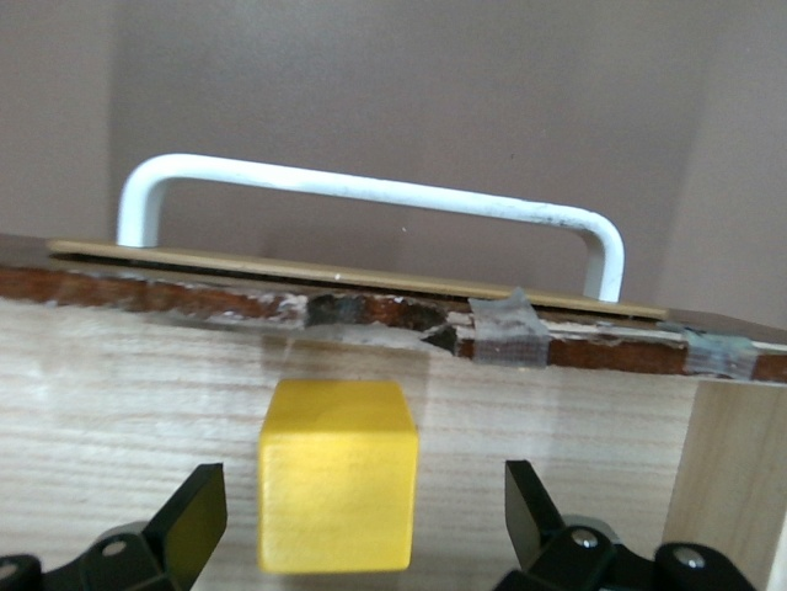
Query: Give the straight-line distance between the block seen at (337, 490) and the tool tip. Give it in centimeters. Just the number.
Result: 2.6
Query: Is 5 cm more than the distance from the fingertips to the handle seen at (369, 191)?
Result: no
